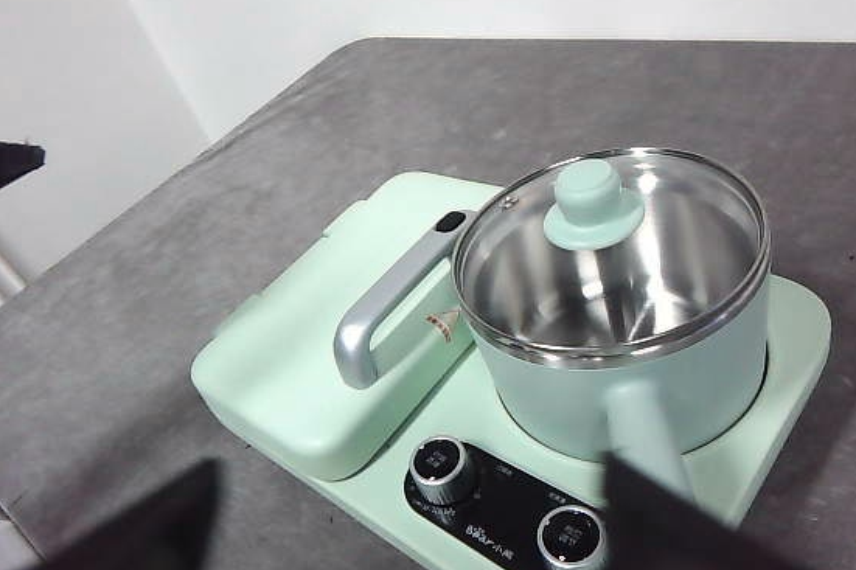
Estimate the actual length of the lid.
0.149 m
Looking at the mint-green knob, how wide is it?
0.041 m
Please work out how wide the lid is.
0.104 m
